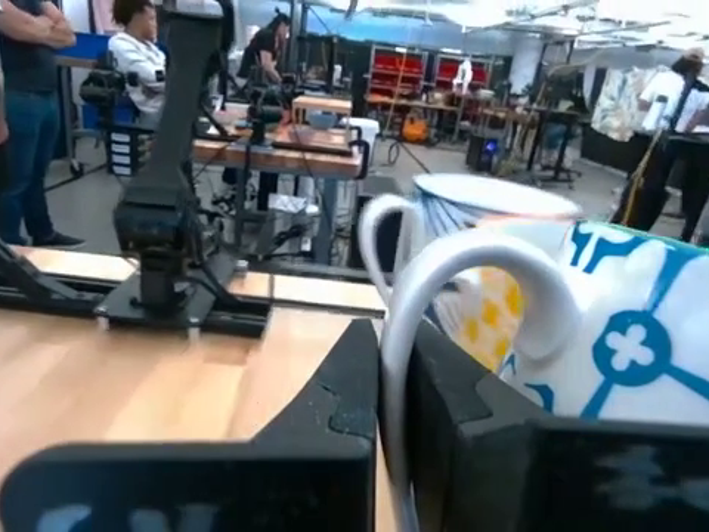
depth reading for the table located at x=62, y=399 (m): 0.427
the spot at pixel x=417, y=33/the spot at pixel x=220, y=379 closer to camera: spot at pixel x=220, y=379
the spot at pixel x=455, y=147 distance to camera (m): 5.591
depth to the spot at pixel x=305, y=144 (m): 2.100
the spot at pixel x=313, y=356 range from camera (m): 0.288
sensor-to-spot at pixel x=95, y=386 distance (m): 0.451
